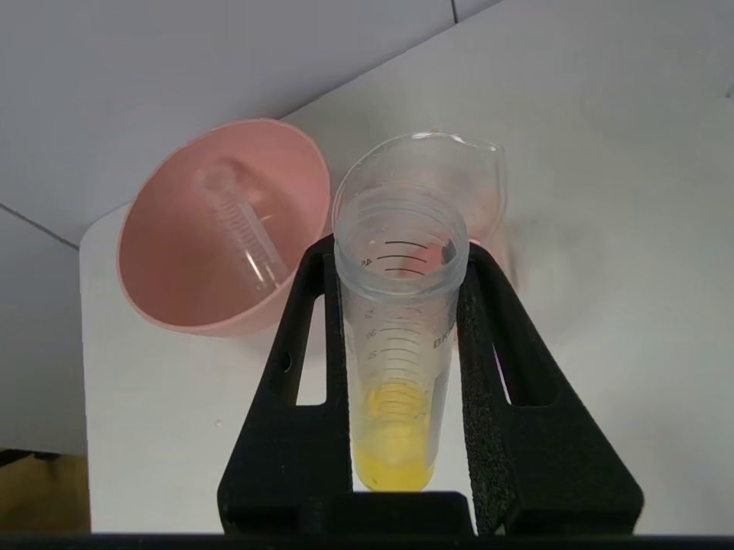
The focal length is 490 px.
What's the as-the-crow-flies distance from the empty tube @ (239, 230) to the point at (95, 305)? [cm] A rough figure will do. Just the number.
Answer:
17
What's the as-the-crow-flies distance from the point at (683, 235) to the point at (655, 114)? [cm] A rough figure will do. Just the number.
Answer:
9
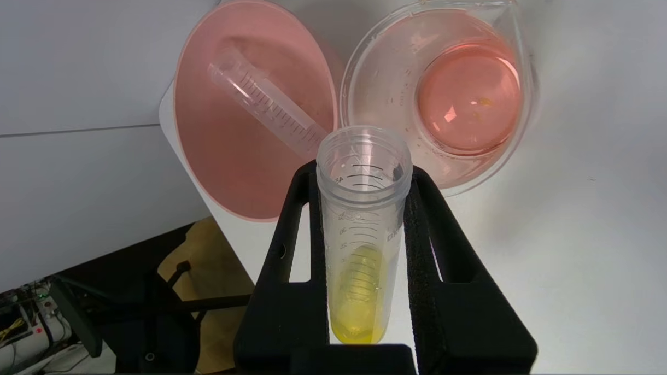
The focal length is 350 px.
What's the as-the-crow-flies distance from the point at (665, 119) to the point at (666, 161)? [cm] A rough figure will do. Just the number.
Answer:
2
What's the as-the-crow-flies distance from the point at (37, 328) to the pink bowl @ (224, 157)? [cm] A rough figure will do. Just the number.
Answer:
238
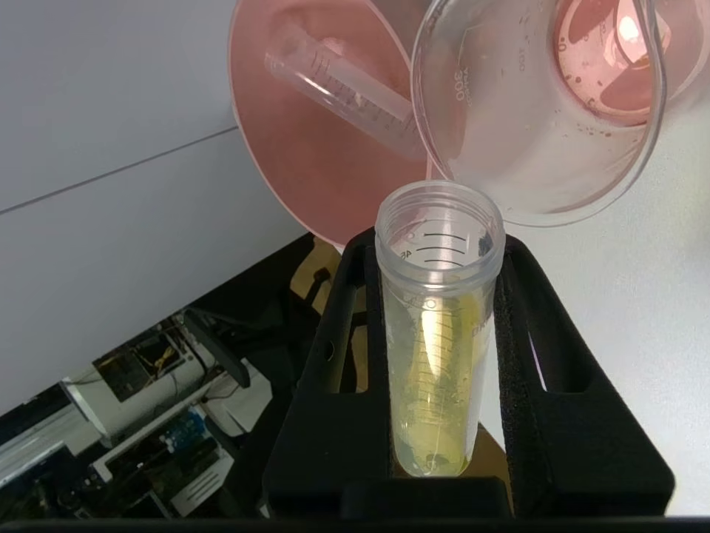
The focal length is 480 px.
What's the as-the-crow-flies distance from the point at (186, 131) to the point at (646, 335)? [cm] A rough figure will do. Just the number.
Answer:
39
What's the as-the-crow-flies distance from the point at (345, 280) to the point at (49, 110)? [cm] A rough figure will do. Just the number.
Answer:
29
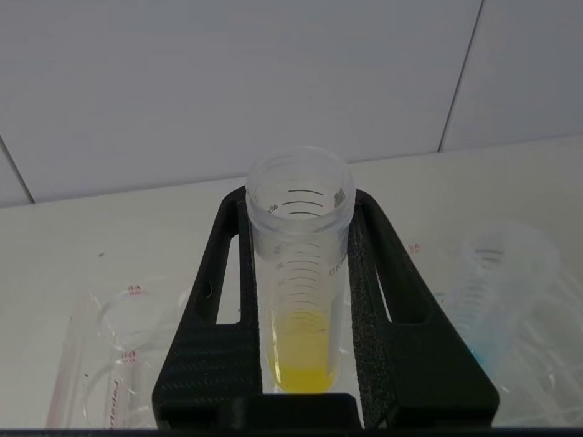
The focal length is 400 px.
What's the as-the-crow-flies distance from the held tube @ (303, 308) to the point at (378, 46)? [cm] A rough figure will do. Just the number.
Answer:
28
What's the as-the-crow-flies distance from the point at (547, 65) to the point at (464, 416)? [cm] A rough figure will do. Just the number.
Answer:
42
